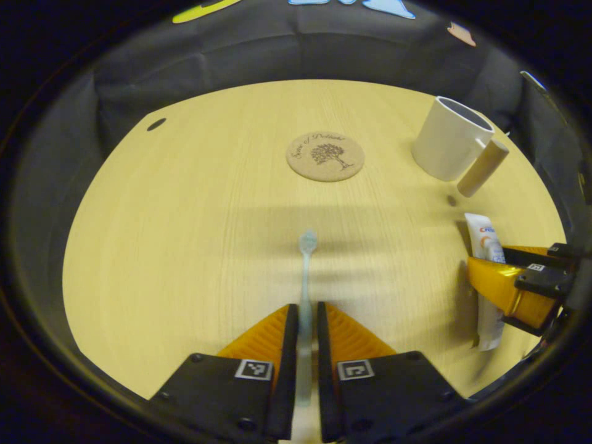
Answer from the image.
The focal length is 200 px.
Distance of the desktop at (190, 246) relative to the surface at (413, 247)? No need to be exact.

~22 centimetres.

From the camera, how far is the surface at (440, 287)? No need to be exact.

~14 centimetres.

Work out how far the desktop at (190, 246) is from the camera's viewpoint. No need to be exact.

~18 centimetres.

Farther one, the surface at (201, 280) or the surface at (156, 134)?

The surface at (156, 134).

